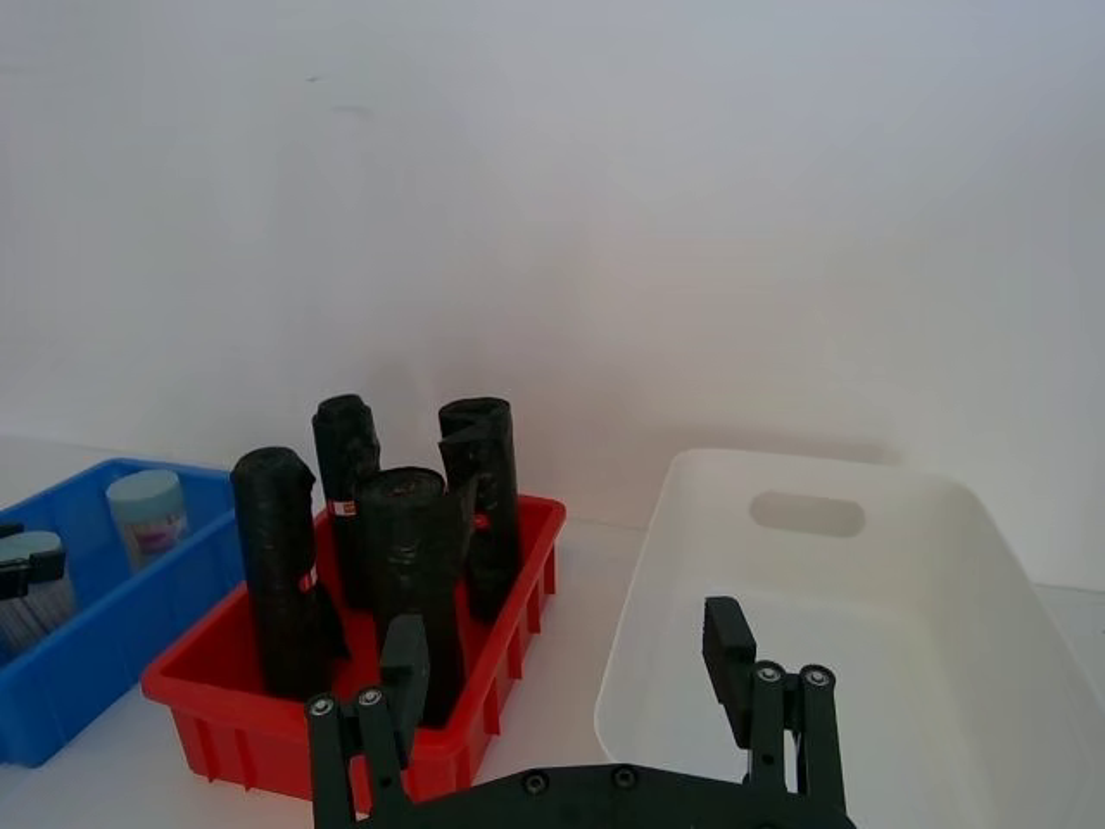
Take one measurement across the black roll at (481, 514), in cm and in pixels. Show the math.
Actual span ≈ 16.0 cm
Edges: (473, 400), (489, 622)
Span in the image = sqrt((489 - 473)^2 + (622 - 400)^2) = 223 px
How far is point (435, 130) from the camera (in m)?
0.54
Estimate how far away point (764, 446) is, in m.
0.56
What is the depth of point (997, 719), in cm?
35.5
